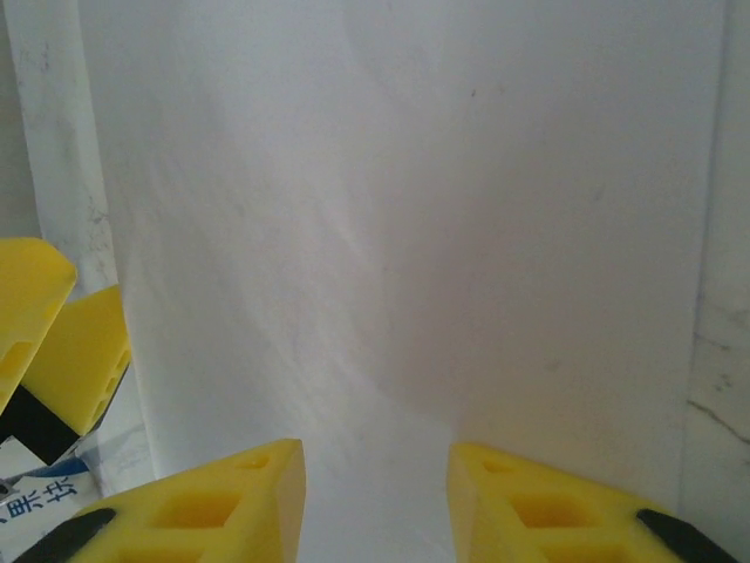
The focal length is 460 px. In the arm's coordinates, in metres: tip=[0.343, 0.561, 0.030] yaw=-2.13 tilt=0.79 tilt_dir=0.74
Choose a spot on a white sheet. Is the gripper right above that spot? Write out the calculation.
White sheet: at (407, 222)
Spot straight below the gripper: (415, 440)
Error right in the picture ≈ -0.002 m
Error up in the picture ≈ 0.048 m
Picture right, in the arm's axes = (cos(yaw), sin(yaw)) = (cos(-2.13), sin(-2.13)) = (-0.531, -0.848)
Picture up, in the arm's axes = (-sin(yaw), cos(yaw)) = (0.848, -0.531)
Move = error right × picture right + error up × picture up = -0.002 × (-0.531, -0.848) + 0.048 × (0.848, -0.531) = (0.042, -0.024) m
New position = tip + move = (0.343, 0.561) + (0.042, -0.024) = (0.385, 0.537) m
Distance to move = √(0.042² + (-0.024)²) = 0.048 m
Lined up (within 0.02 m)? 0.048 ≥ 0.02, so no
